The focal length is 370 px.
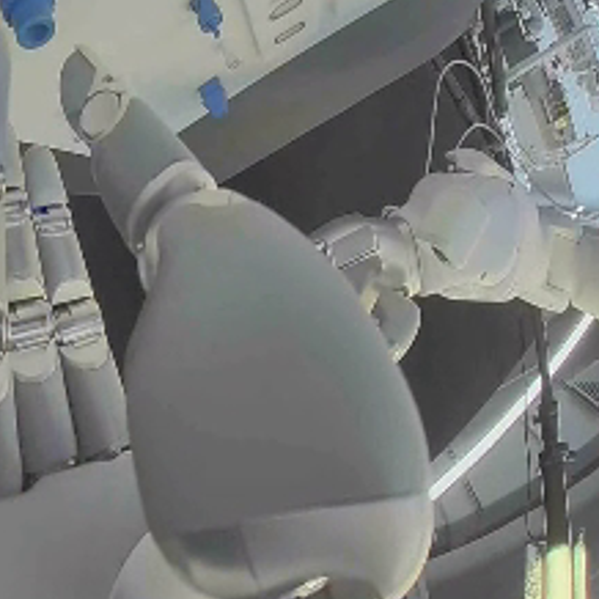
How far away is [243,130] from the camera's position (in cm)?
46.6

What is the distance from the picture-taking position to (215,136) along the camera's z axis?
16.40 inches

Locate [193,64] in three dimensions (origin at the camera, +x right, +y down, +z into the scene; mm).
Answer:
(-68, -134, 234)

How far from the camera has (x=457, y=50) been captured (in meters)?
0.798

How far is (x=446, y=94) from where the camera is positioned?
2.554 ft

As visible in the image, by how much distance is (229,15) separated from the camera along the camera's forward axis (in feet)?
0.662

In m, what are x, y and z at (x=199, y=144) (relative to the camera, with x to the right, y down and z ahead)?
(-0.112, -0.147, 0.409)

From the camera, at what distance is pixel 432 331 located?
1335 millimetres

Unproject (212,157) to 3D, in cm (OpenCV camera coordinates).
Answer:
(-11.7, -16.1, 50.2)

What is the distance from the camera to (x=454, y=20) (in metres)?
0.510

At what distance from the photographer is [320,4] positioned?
243mm

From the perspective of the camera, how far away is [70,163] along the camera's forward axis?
264mm

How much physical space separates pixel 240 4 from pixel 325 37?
146 mm
